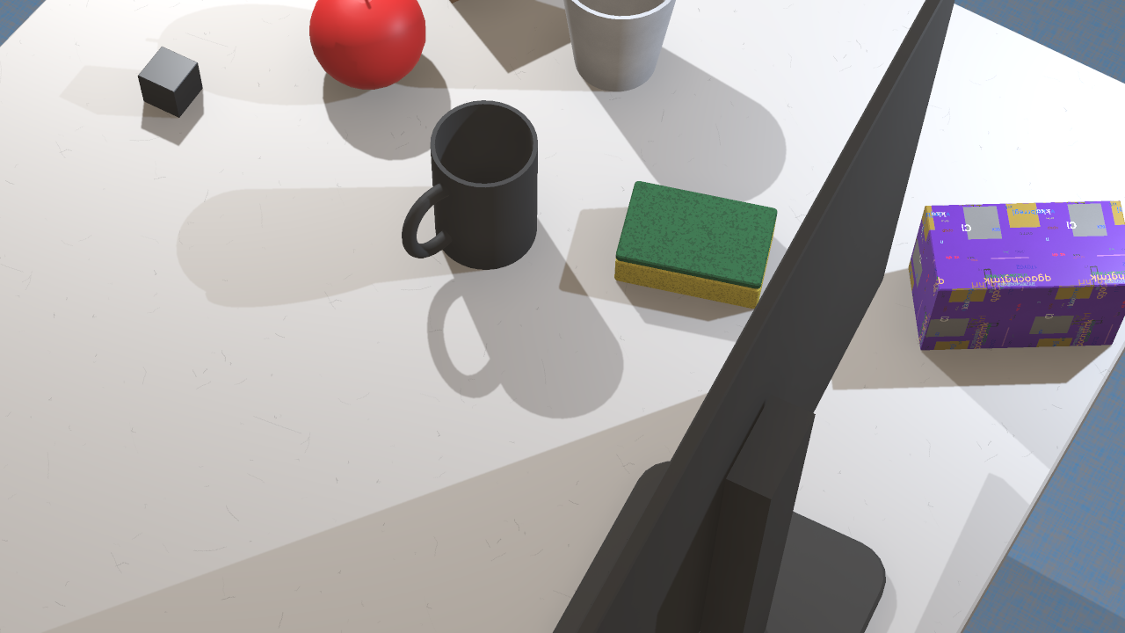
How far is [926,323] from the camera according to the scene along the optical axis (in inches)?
57.17

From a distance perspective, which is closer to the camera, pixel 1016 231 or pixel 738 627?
pixel 738 627

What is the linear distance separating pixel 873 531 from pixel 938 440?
0.082 meters

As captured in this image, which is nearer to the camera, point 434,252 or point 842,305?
point 842,305

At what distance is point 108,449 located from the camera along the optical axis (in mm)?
1427

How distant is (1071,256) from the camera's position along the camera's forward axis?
142.7 cm

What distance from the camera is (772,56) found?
1.606 metres

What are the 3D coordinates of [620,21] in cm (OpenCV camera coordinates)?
(3.9, -20.1, 150.0)

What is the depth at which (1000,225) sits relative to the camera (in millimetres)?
1439

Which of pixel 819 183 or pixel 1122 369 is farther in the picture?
pixel 1122 369

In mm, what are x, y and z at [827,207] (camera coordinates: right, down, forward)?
(128, -52, 1062)

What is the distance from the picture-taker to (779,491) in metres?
1.119

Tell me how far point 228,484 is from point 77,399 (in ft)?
0.395

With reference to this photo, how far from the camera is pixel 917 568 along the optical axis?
1392 millimetres

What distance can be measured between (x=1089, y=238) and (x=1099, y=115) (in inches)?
7.09

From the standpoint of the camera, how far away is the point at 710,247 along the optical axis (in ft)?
4.852

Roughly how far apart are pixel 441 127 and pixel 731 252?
0.211 metres
